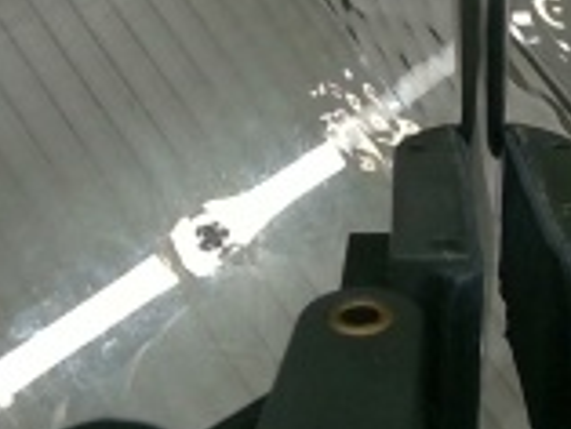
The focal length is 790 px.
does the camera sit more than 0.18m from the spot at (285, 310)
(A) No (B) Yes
B
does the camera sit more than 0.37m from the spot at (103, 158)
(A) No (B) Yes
A
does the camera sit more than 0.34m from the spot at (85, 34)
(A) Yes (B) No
B
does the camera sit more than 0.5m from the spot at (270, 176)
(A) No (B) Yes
A
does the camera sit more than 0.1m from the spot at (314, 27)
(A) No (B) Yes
B
